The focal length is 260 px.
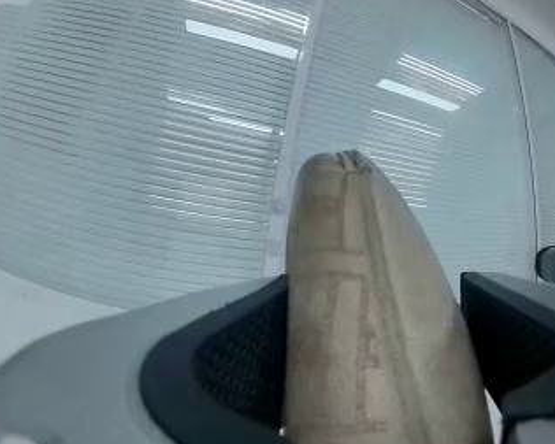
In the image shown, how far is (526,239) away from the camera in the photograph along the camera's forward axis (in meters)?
0.81

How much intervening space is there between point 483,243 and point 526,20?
5.016 feet

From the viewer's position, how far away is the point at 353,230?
0.284ft

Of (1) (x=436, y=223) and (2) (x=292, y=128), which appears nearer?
(2) (x=292, y=128)

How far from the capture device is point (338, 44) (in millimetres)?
712

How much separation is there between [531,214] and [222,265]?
1.21 m

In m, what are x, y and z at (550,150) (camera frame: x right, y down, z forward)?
(1.378, -0.295, 0.851)

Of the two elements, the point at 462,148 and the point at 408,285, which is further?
the point at 462,148

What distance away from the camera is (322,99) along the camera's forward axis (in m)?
0.70

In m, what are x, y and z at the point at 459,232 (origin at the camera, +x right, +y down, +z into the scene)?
(0.591, 0.066, 0.764)

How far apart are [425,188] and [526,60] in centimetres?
117.7

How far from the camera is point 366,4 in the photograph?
0.73 metres

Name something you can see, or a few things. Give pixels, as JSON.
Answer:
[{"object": "case", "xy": [369, 369]}]

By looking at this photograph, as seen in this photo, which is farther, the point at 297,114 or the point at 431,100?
the point at 431,100

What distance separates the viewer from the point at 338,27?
28.02 inches

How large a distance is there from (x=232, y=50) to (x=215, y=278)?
59.2cm

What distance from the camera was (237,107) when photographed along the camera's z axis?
0.68m

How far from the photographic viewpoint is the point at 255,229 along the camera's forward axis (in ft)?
2.24
